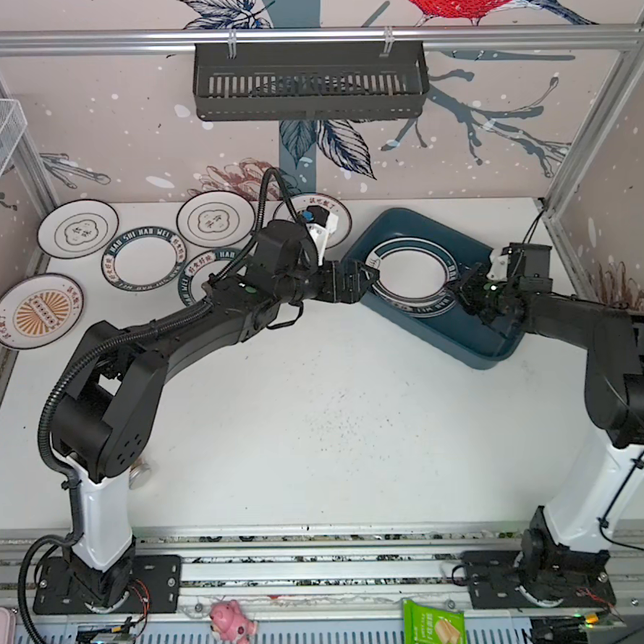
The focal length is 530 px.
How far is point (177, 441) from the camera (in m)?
0.884
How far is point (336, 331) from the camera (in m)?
1.010
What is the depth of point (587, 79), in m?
1.030
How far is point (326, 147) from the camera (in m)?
1.160
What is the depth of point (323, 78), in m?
1.079
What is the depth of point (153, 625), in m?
0.717
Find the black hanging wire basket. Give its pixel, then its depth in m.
(231, 82), 0.953 m
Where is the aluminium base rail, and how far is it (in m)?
(298, 591), 0.741 m
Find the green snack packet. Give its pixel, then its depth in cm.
(446, 630), 69.5 cm
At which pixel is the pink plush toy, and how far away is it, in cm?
(228, 621), 69.3 cm
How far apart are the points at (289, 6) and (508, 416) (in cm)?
81.2
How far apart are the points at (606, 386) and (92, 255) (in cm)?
94.9
